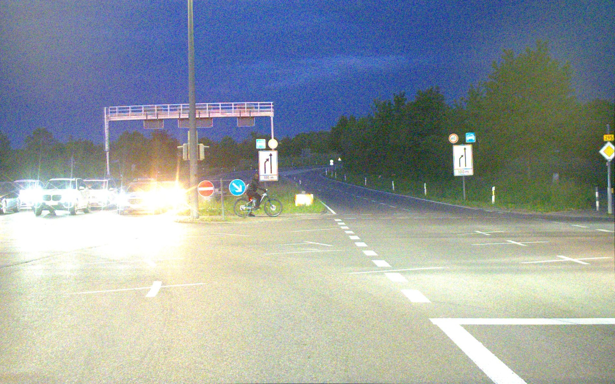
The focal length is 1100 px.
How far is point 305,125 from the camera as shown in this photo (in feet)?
238

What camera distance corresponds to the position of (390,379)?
334 inches

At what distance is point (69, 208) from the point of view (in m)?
48.7

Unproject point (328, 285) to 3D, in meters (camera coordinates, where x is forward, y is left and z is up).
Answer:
(16.22, -0.34, -1.44)

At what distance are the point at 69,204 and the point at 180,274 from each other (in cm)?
3161

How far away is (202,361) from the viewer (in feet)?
30.9

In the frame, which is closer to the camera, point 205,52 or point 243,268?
point 243,268

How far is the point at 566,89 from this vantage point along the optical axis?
68.1 m

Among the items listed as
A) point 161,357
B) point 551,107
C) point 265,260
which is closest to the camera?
point 161,357

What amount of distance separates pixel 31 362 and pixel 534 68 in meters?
61.5

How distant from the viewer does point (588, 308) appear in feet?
43.7

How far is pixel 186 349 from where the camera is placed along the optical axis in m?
10.0

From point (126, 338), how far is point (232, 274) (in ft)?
24.7

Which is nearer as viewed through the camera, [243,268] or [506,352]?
[506,352]

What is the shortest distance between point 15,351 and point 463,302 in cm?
623

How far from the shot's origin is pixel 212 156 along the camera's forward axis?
42.0 m

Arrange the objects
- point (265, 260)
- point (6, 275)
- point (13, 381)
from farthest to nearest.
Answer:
point (265, 260) → point (6, 275) → point (13, 381)

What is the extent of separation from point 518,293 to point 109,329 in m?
6.32

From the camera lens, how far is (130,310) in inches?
516

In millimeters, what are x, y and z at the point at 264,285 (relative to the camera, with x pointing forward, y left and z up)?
(16402, 618, -1444)

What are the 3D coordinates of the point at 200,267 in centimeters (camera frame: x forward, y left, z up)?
(1980, 189, -143)

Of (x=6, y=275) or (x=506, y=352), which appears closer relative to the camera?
(x=506, y=352)

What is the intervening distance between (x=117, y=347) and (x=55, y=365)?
1139 millimetres
